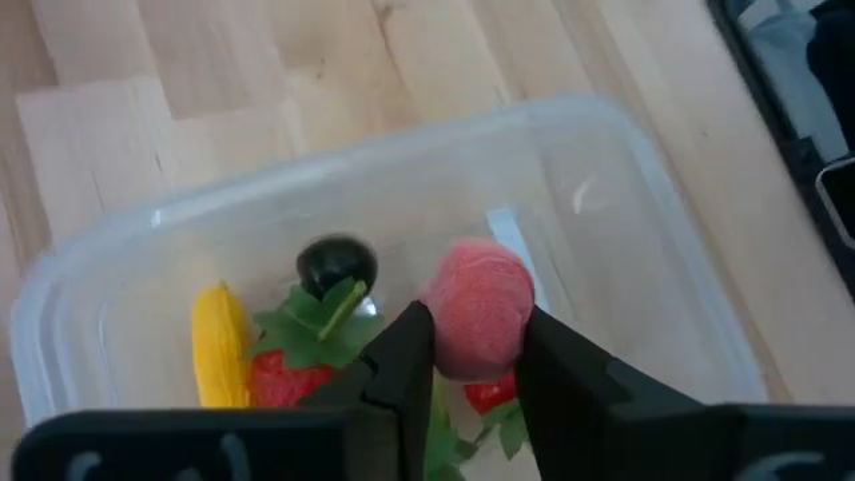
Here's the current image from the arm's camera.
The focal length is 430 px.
Q: Across and up/down, how far is the tupperware located at [628, 201] from where the TCP is pointing?
A: Slide 7.9 cm right and 0.7 cm up.
Q: Would a move to the left bring the gripper in line with the dark berry located at [335, 261]?
A: yes
Q: How far should I advance the hand so its fingertips are level with the tupperware located at [628, 201]?
A: 9.4 cm forward.
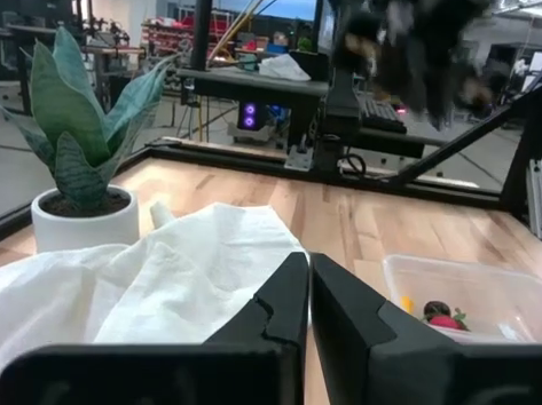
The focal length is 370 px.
Q: Across and up/down, how far is the green spiky potted plant located at [77, 130] from where the TCP is pointing?
A: Slide 17.7 cm left and 0.7 cm up.
Q: Would a move to the left bring the gripper in line with the large white cloth located at [134, 279]?
A: yes
Q: How far should I advance the hand so its fingertips are level with the large white cloth located at [134, 279]?
A: 19.5 cm forward.
